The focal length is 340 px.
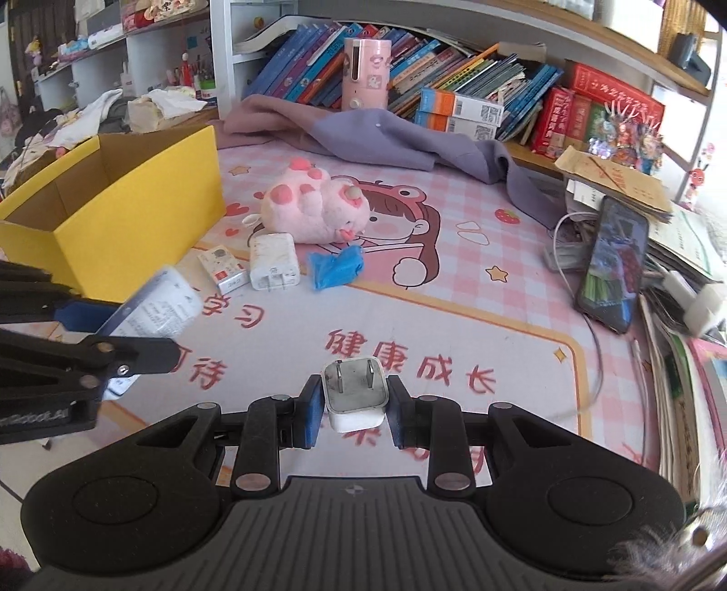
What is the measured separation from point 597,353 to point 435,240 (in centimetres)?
21.5

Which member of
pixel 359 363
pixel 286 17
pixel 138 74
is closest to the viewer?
pixel 359 363

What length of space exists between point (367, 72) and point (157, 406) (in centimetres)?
56.0

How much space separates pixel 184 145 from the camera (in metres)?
0.28

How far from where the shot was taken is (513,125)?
51.6 cm

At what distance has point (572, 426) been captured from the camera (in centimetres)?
21.5

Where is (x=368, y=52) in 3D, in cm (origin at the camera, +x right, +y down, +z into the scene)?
(2.5, -41.4, 44.8)

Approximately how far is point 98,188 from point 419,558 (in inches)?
22.25

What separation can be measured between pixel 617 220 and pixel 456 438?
15.47 inches

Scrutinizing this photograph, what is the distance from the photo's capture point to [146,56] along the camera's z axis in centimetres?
65.3

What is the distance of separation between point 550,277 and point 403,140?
30.7 centimetres

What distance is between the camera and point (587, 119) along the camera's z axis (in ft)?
1.57

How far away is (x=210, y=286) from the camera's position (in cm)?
30.4

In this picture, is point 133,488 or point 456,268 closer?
point 133,488

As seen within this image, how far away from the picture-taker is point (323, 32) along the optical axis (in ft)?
1.68

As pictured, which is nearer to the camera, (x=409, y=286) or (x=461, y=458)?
(x=461, y=458)

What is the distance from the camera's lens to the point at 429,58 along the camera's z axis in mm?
492

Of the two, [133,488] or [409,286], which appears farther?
[409,286]

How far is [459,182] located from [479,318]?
0.28 m

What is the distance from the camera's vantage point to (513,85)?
469 mm

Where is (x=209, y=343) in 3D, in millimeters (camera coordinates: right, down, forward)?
(-118, 32, 259)

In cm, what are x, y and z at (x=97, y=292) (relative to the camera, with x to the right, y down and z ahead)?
(-21.3, -0.9, 22.4)

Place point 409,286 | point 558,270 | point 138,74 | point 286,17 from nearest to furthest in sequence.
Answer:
point 409,286, point 558,270, point 286,17, point 138,74
